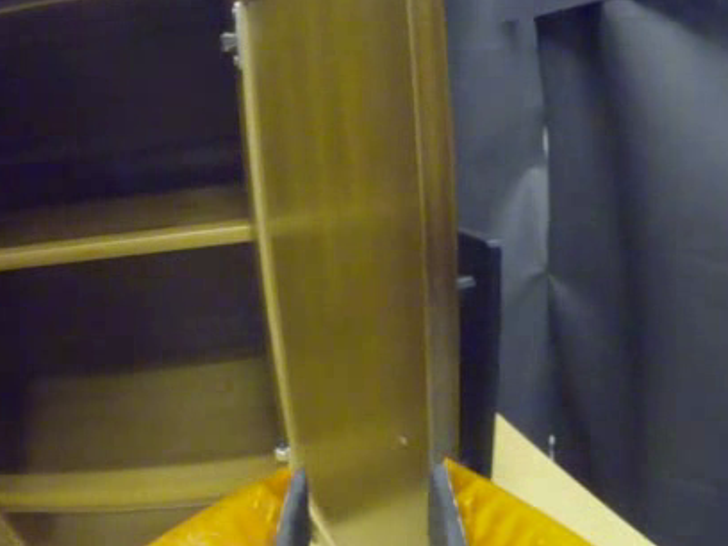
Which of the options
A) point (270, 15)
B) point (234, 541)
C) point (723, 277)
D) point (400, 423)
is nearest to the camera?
point (234, 541)

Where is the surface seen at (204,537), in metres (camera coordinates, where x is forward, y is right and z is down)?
(0.110, -0.035, 0.067)

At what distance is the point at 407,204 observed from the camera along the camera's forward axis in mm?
160

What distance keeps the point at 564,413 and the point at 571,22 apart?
92.7cm

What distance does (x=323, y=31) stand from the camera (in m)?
0.203

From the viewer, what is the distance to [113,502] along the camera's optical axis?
51.9 centimetres

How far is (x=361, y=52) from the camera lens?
6.81 inches

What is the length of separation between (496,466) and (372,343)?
53.9 centimetres

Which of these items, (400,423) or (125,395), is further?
(125,395)

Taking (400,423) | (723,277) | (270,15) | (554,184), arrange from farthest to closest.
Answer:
(554,184), (723,277), (270,15), (400,423)

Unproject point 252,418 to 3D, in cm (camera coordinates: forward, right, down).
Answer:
(68.6, -13.9, 20.8)

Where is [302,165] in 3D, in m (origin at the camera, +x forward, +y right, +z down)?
(0.268, -0.030, -0.059)

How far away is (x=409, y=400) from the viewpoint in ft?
0.620

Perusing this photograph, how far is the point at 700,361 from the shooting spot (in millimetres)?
731

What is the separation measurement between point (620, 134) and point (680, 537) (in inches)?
31.19

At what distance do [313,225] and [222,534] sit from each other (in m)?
0.180

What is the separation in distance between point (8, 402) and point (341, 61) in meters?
0.768

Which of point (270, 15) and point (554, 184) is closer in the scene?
point (270, 15)

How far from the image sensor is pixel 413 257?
165 millimetres

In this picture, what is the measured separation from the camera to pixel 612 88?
2.648ft

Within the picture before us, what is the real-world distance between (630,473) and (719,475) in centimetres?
24.9

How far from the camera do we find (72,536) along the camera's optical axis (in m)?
0.539

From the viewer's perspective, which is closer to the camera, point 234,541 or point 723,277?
point 234,541
